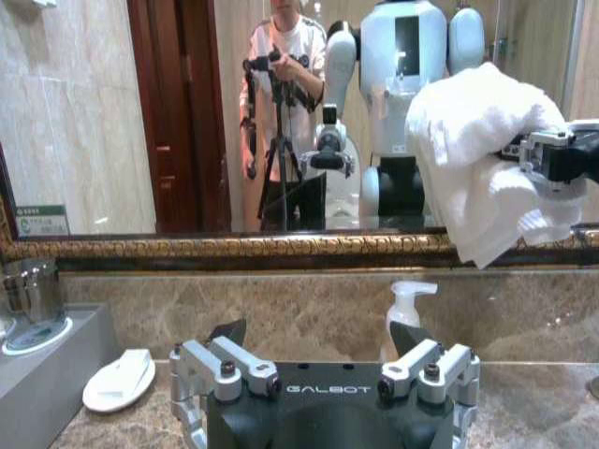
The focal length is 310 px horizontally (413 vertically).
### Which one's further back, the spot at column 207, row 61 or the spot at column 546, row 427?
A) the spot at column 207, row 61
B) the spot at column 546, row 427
A) the spot at column 207, row 61

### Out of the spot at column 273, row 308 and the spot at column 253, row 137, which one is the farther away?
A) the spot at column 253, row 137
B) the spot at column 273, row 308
A) the spot at column 253, row 137

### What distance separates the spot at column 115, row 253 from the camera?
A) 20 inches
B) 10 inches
A) 20 inches

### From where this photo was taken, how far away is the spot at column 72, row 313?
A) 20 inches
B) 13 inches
A) 20 inches

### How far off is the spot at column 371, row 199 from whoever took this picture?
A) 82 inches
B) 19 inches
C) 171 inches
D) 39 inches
D) 39 inches

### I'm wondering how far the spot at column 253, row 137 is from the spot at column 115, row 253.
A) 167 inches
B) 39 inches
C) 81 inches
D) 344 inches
B) 39 inches

